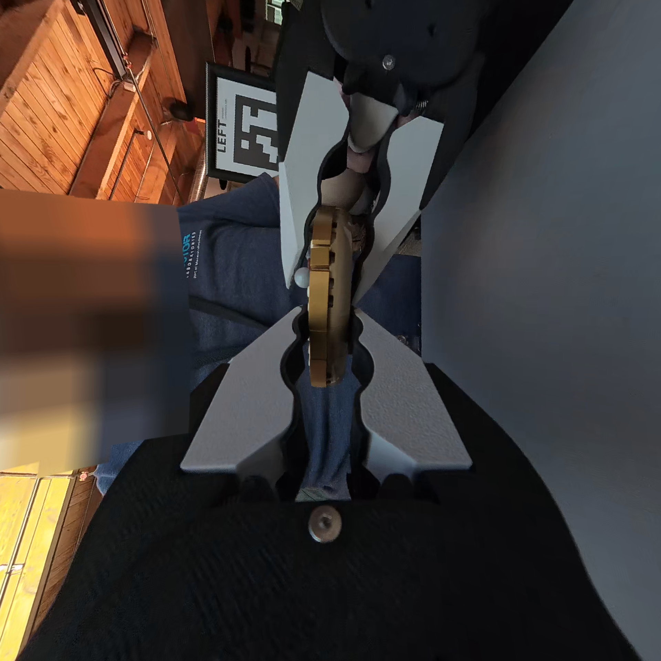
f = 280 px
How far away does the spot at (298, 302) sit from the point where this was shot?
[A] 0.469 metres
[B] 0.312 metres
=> B
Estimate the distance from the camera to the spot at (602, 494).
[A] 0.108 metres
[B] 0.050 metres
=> A
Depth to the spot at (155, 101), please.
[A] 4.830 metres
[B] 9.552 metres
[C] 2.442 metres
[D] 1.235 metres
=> A
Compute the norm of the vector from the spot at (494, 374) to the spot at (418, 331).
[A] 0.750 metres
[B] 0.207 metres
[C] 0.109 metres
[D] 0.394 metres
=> C
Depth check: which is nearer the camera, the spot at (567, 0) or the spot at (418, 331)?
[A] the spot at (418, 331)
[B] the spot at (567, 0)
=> B
